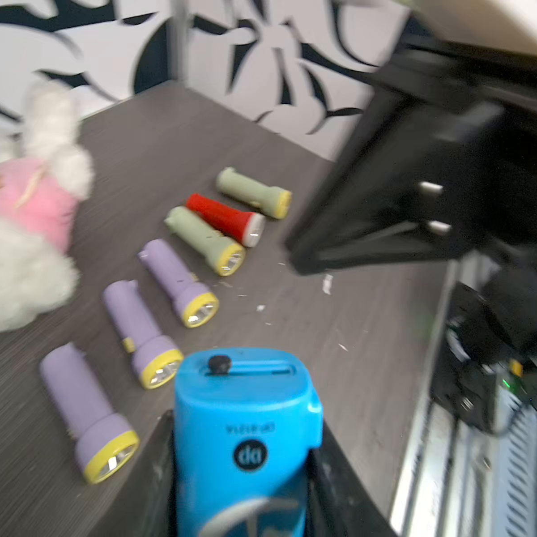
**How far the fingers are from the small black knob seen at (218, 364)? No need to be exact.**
approx. 1 inch

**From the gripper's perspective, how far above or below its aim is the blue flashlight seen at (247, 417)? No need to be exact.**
up 1 inch

